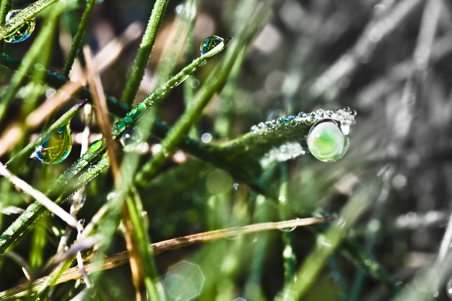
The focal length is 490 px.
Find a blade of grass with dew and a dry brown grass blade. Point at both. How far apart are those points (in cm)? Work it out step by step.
Blade of grass with dew: at (330, 240), depth: about 4.7 cm
Dry brown grass blade: at (101, 110), depth: about 3.6 cm
Offset in the image plane: about 2.2 cm
Depth offset = 4.7 - 3.6 = 1.1 cm
Straight-line distance = sqrt(offset in the image plane^2 + depth offset^2) = sqrt(2.2^2 + 1.1^2) = 2.5 cm
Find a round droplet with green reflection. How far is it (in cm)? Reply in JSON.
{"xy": [327, 141], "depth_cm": 4.2}
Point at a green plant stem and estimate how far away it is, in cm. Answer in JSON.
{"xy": [286, 235], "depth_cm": 4.5}
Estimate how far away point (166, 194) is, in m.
0.052
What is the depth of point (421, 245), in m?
0.062
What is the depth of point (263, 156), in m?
0.050
